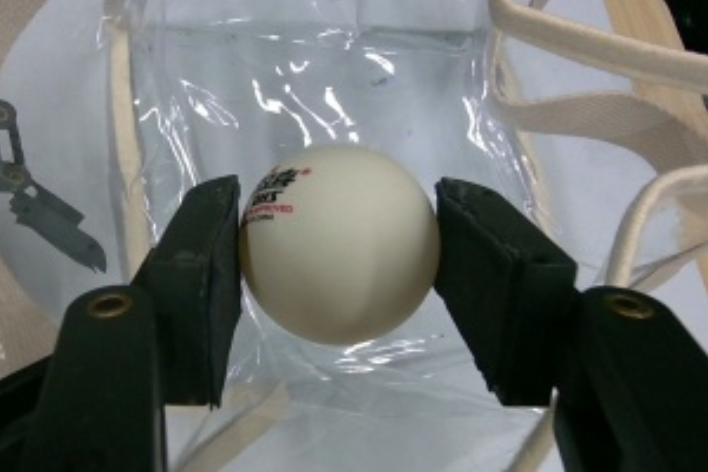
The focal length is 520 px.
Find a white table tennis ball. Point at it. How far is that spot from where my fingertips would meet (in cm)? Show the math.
Where the fingertips would meet: at (337, 218), depth ≈ 11.2 cm
White table tennis ball: at (341, 234), depth ≈ 8.3 cm
Forward = object depth - fingertip depth = 8.3 - 11.2 = -2.9 cm
Right of the fingertips ≈ -0.2 cm
Down from the fingertips ≈ 0.1 cm
Straight-line distance = sqrt(forward^2 + right^2 + down^2) = sqrt((-2.9)^2 + (-0.2)^2 + 0.1^2) = 2.9 cm
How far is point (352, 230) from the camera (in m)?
0.084
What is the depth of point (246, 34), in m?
0.309
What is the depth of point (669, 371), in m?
0.056
